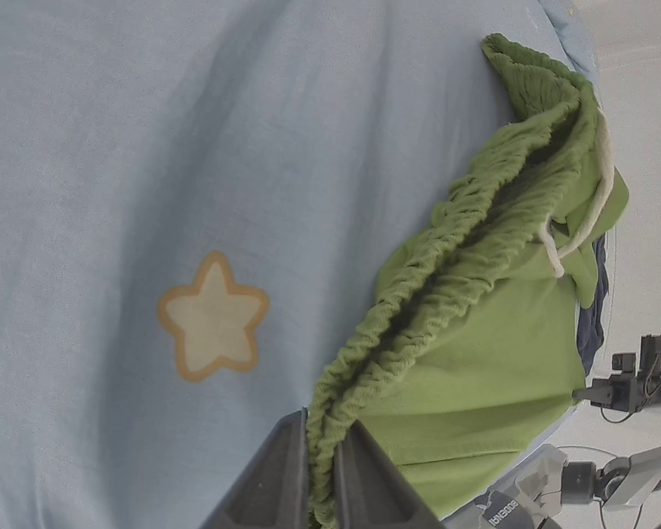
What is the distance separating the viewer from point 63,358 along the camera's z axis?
6.5cm

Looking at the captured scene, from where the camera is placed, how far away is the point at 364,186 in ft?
0.378

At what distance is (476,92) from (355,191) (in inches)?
5.86

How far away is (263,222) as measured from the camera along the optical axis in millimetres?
90

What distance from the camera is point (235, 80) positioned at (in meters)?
0.081

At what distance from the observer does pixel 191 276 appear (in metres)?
0.078

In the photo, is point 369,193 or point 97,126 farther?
point 369,193

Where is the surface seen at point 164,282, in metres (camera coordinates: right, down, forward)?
(-0.048, 0.005, 0.074)

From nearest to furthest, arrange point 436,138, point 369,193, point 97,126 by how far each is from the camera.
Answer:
point 97,126 < point 369,193 < point 436,138

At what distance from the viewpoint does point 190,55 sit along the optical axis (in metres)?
0.072

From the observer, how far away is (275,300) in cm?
9.4

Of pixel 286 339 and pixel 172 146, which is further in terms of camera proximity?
pixel 286 339

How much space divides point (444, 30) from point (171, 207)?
205mm

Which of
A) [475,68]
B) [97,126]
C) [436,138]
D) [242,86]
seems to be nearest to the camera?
[97,126]

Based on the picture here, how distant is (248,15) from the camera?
8.1 cm

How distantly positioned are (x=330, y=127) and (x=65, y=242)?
9.9 centimetres

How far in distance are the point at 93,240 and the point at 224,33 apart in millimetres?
79

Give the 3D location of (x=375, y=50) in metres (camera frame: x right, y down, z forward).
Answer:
(0.023, -0.104, 0.118)

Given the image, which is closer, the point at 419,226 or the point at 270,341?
the point at 270,341

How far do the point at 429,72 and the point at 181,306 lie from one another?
0.173m

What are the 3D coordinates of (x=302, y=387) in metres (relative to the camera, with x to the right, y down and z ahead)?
(-0.010, 0.046, 0.101)

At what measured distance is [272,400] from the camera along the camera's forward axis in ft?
0.311

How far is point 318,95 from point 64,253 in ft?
0.336
